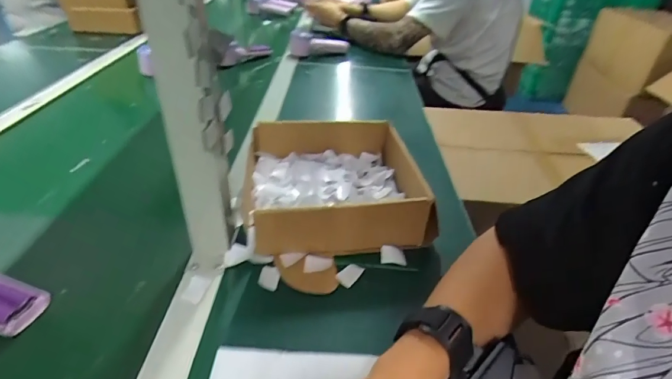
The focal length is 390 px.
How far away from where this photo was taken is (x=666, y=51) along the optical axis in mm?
2116

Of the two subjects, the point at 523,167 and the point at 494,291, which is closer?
the point at 494,291

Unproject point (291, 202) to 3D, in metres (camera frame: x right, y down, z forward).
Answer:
(-0.054, 0.016, 0.472)

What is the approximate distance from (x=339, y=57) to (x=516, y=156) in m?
0.549

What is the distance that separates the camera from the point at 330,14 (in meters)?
1.257

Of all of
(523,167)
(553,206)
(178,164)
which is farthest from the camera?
(523,167)

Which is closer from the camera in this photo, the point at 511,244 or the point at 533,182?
the point at 511,244

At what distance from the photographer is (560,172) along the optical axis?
82.0 cm

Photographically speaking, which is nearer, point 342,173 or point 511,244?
point 511,244

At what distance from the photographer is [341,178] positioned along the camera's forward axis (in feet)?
1.769

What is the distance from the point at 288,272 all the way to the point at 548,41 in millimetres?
2635

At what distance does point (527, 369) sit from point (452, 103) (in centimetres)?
100.0

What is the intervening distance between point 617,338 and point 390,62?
0.933 m

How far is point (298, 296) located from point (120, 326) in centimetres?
19.8

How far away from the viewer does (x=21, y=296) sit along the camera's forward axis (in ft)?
1.215

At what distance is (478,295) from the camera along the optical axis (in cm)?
37.1

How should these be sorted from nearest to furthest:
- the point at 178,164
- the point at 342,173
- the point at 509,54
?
the point at 178,164 < the point at 342,173 < the point at 509,54

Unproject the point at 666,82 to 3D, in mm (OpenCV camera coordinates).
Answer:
(1352, -440, 1587)

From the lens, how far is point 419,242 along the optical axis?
46.6cm

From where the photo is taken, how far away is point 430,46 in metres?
1.243

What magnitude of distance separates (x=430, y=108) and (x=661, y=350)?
0.801 meters

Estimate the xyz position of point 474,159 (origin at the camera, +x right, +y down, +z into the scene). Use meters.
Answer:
(0.297, -0.065, 0.830)

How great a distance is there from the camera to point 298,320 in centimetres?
38.1
